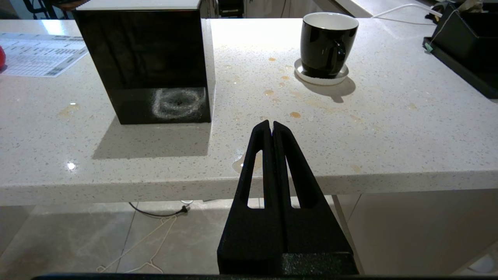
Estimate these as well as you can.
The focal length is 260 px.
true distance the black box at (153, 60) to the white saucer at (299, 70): 28.7 cm
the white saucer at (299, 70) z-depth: 49.3 cm
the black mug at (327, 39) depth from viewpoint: 41.2 cm
